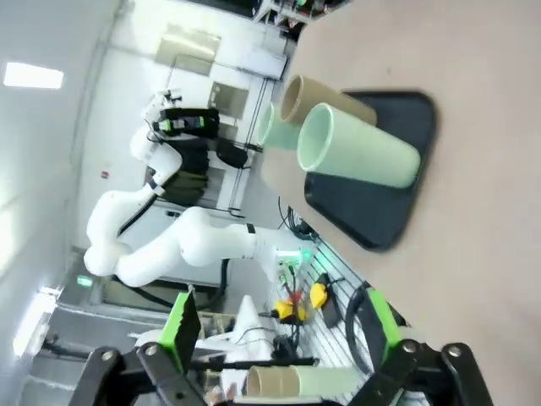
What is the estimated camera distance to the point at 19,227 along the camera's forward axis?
7.761ft

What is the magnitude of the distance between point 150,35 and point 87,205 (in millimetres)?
2623

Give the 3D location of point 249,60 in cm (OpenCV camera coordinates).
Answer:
(-28.5, -201.1, 374.5)

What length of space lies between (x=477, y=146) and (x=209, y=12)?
4.339 m

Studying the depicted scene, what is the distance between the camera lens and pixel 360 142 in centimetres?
35.6

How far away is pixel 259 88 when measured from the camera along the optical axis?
158.59 inches

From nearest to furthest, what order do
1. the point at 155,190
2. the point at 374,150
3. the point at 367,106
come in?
the point at 374,150
the point at 367,106
the point at 155,190

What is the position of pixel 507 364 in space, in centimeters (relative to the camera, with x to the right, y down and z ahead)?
(24.1, 15.5, 21.7)

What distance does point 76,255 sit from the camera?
13.644 feet

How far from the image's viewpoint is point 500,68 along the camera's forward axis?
275 mm

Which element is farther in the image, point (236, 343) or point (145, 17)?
point (145, 17)

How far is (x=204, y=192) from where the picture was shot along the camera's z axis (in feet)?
14.313

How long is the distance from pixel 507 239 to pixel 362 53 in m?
0.502

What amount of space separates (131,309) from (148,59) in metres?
3.728

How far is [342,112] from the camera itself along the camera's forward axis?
0.355 metres

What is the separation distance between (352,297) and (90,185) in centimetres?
435.4

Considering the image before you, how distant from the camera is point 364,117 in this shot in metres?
0.507

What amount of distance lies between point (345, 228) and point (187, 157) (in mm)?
3624

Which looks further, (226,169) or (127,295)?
(127,295)

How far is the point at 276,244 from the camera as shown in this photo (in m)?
0.961

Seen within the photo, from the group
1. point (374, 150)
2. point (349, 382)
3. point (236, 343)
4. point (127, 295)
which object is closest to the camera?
point (374, 150)

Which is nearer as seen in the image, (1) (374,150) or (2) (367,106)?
(1) (374,150)

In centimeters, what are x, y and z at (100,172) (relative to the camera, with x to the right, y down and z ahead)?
(-245.8, -55.8, 392.6)
